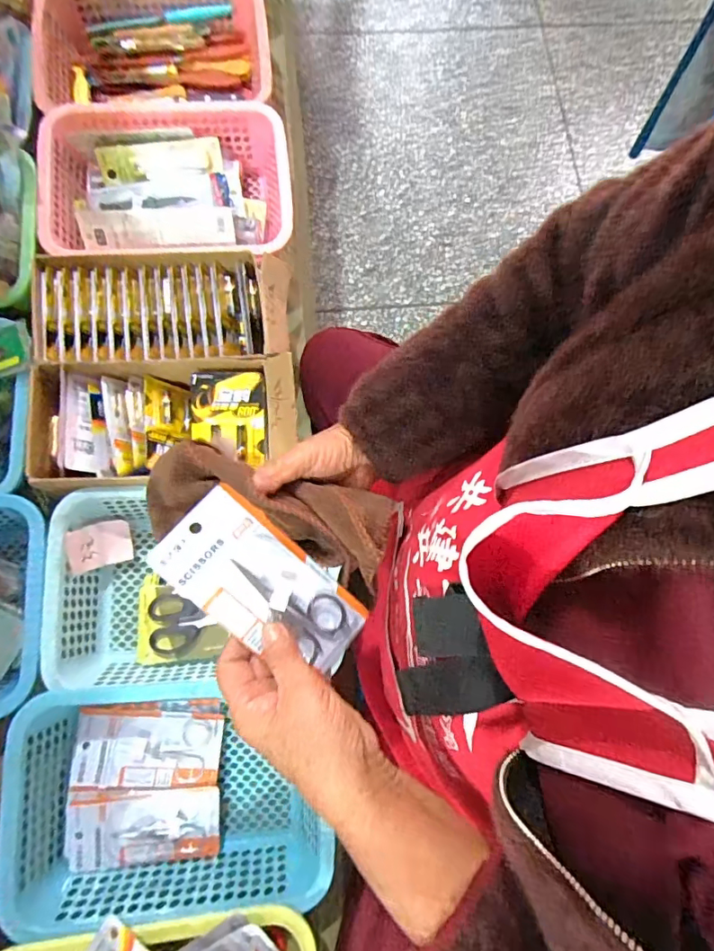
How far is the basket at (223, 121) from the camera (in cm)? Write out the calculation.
Edges: (37, 181), (290, 176)
True size across the line of sight ≈ 34.0 cm
Apparent size = √((290 − 37)² + (181 − 176)²) = 253 px
Focal length ≈ 500 px
Distance from the camera = focal length × true size ÷ apparent size = 500 × 34.0 ÷ 253 = 67.2 cm
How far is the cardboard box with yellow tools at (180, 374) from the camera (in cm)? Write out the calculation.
Edges: (27, 433), (300, 421)
True size across the line of sight ≈ 31.6 cm
Apparent size = √((300 − 27)² + (433 − 421)²) = 273 px
Distance from the camera = focal length × true size ÷ apparent size = 500 × 31.6 ÷ 273 = 57.9 cm
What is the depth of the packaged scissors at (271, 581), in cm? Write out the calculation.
Edges: (182, 519), (342, 663)
True size across the line of sight ≈ 15.3 cm
Apparent size = √((342 − 182)² + (663 − 519)²) = 215 px
Distance from the camera = focal length × true size ÷ apparent size = 500 × 15.3 ÷ 215 = 35.6 cm
